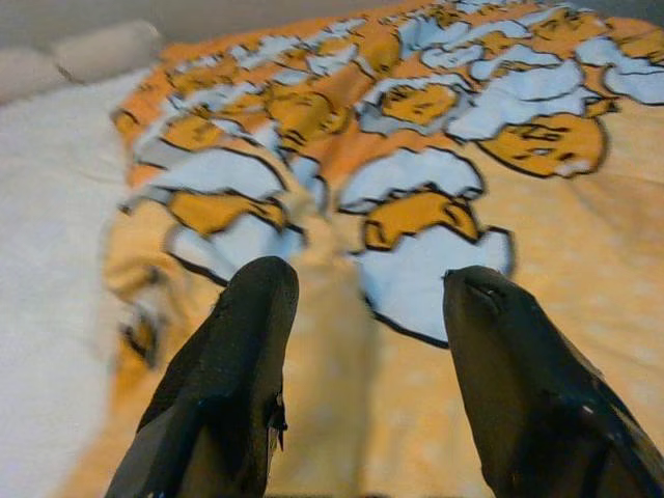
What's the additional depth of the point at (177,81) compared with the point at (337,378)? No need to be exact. by 63 cm
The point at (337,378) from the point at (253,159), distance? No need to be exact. About 26 cm apart.
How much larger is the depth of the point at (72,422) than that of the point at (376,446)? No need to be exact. 6 cm behind.
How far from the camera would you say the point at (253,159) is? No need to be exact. It's 42 cm away.
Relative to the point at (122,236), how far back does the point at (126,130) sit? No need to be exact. It's 34 cm farther away.
